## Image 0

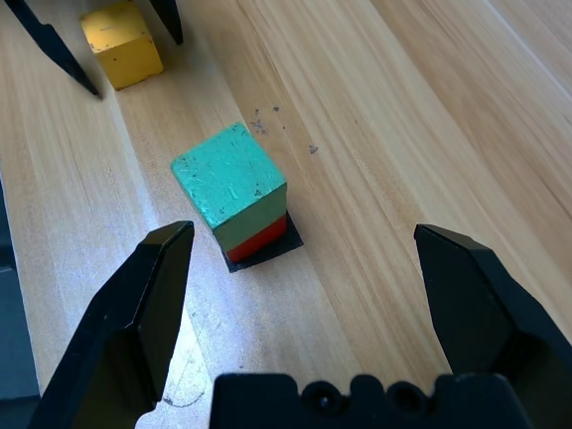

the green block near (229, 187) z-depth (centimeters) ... 18.1
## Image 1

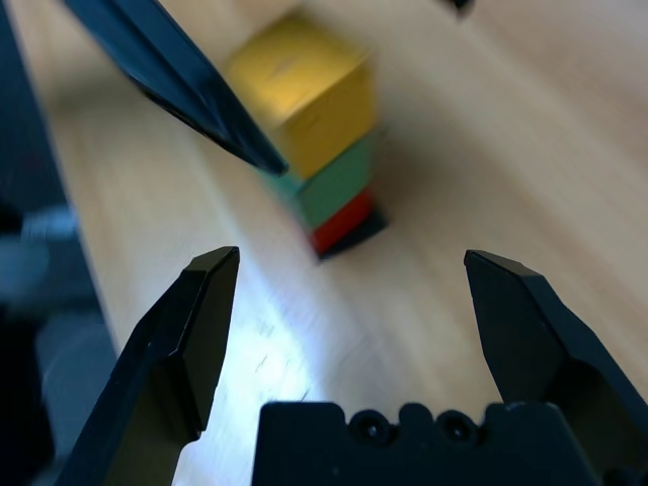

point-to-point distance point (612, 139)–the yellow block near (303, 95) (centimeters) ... 21.8
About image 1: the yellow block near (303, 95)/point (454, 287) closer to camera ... yellow block near (303, 95)
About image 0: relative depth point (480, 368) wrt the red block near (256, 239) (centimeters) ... -13.8
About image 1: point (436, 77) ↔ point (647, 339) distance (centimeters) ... 20.5
